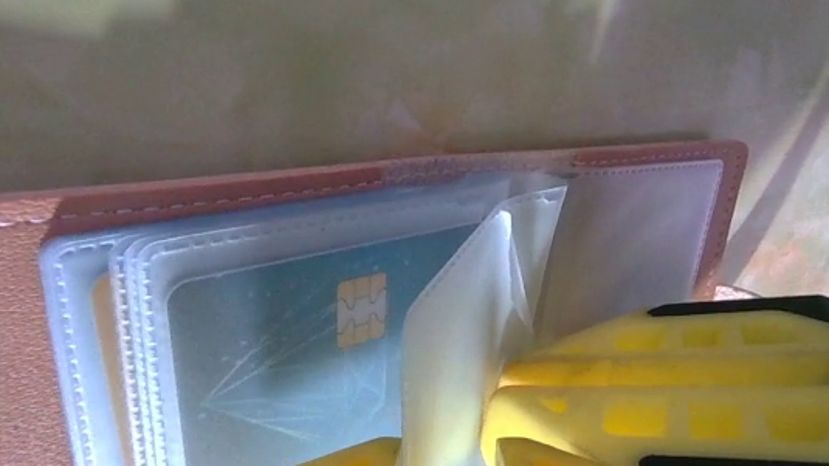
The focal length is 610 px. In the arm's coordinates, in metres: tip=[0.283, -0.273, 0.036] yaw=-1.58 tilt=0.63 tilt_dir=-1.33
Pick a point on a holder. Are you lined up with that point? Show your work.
Holder: pixel (10, 333)
Spot straight below the gripper: (423, 404)
Gap right in the picture ≈ -0.053 m
Gap up in the picture ≈ 0.023 m
Picture right, in the arm's axes = (cos(yaw), sin(yaw)) = (cos(-1.58), sin(-1.58)) = (-0.009, -1.000)
Picture up, in the arm's axes = (-sin(yaw), cos(yaw)) = (1.000, -0.009)
Move = gap right × picture right + gap up × picture up = -0.053 × (-0.009, -1.000) + 0.023 × (1.000, -0.009) = (0.023, 0.053) m
Target = tip + move = (0.283, -0.273) + (0.023, 0.053) = (0.306, -0.220) m
Length of the move = √(0.023² + 0.053²) = 0.058 m
Lined up (within 0.02 m)? 0.058 ≥ 0.02, so no
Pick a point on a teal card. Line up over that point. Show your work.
Teal card: pixel (288, 349)
Spot straight below the gripper: (423, 404)
Gap right in the picture ≈ -0.020 m
Gap up in the picture ≈ 0.014 m
Picture right, in the arm's axes = (cos(yaw), sin(yaw)) = (cos(-1.58), sin(-1.58)) = (-0.009, -1.000)
Picture up, in the arm's axes = (-sin(yaw), cos(yaw)) = (1.000, -0.009)
Move = gap right × picture right + gap up × picture up = -0.020 × (-0.009, -1.000) + 0.014 × (1.000, -0.009) = (0.014, 0.020) m
Target = tip + move = (0.283, -0.273) + (0.014, 0.020) = (0.297, -0.253) m
Length of the move = √(0.014² + 0.020²) = 0.024 m
Lined up already (within 0.02 m)? 0.024 ≥ 0.02, so no
